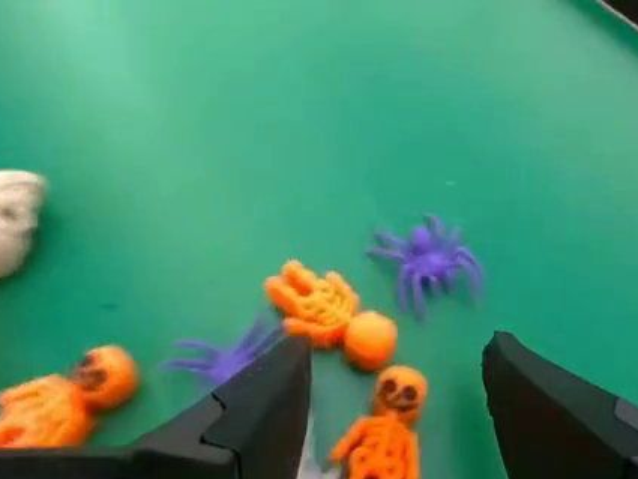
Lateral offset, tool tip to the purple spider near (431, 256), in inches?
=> 0.5 in to the right
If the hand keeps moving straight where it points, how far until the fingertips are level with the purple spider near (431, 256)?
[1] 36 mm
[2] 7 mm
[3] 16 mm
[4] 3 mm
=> [1] 36 mm
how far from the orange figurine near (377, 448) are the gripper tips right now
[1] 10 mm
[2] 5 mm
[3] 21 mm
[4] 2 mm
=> [3] 21 mm
